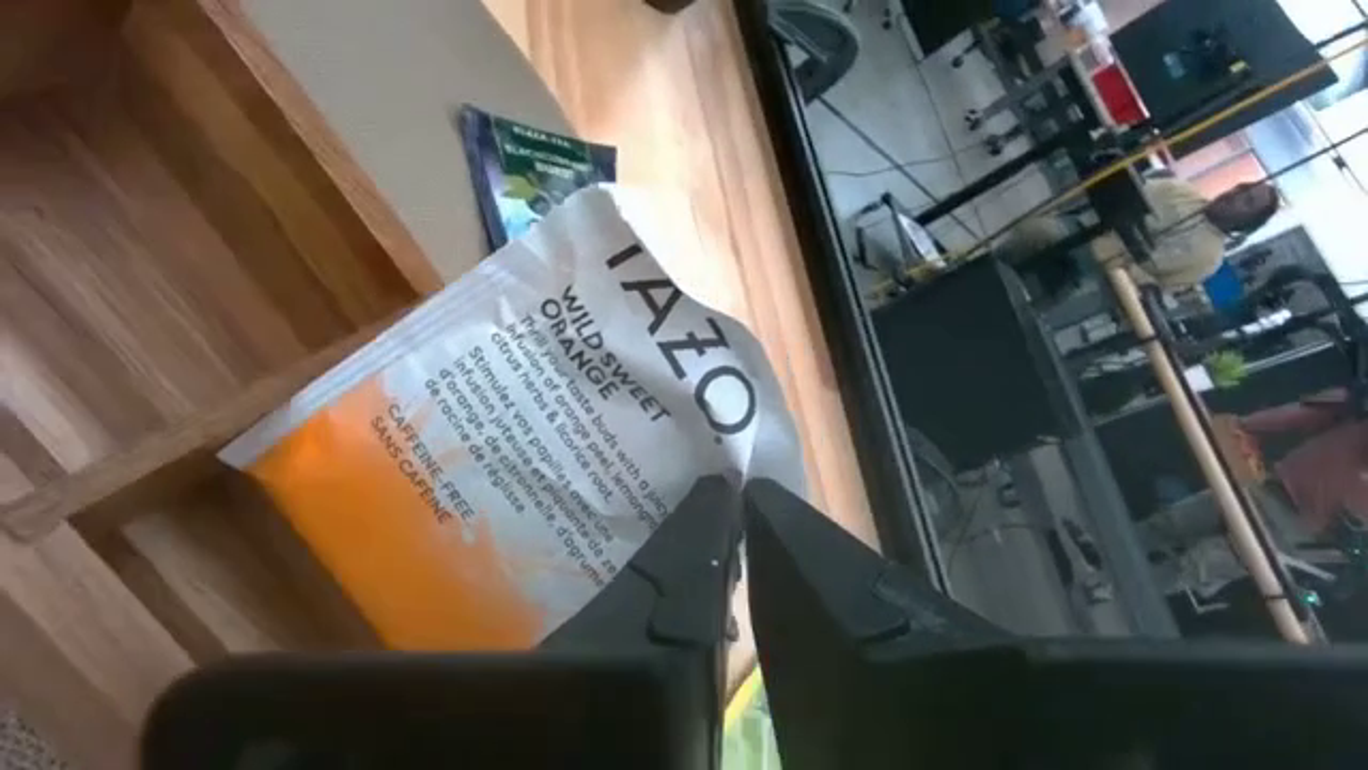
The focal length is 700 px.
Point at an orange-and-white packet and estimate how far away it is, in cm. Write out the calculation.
Pixel: (477, 463)
Endpoints: (345, 587), (725, 316)
Size in the image = sqrt((725 - 345)**2 + (587 - 316)**2) = 467 px
Actual size ~ 7.2 cm
Depth = focal length * actual size / size in the image = 700 * 7.2 / 467 = 10.8 cm
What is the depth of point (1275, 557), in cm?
178.4
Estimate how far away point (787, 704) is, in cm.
8.6
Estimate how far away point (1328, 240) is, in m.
2.499
